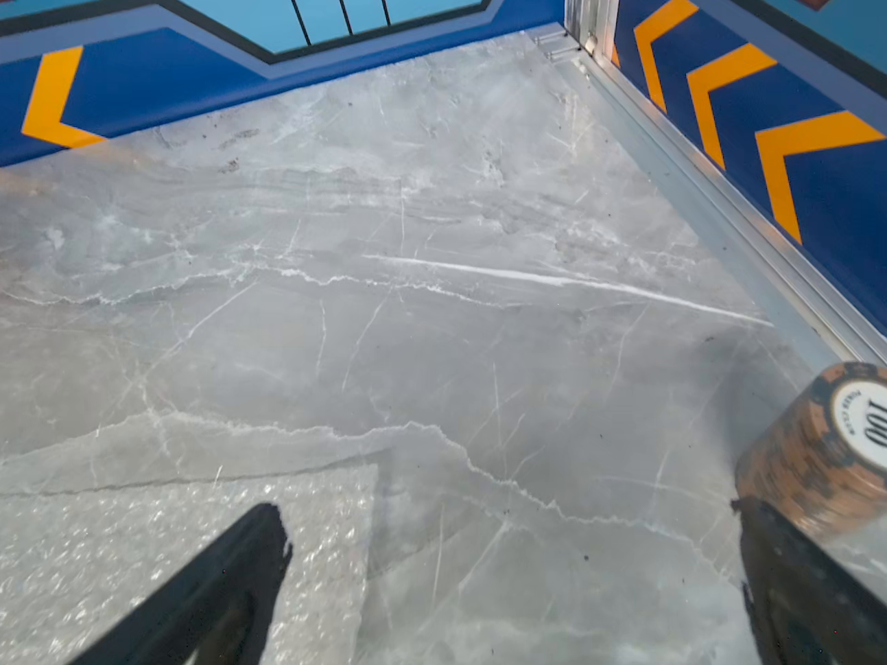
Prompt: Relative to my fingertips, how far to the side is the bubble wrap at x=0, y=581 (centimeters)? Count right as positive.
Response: -21.0

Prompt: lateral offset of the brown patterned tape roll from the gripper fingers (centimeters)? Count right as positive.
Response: 10.3

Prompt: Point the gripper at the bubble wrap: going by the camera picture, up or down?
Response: down

